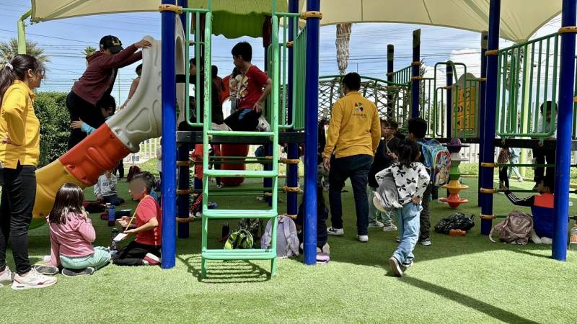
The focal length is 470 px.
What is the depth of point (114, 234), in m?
5.188
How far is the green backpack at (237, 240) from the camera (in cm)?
520.7
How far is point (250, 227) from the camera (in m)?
6.020
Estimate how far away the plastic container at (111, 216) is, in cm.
682.2
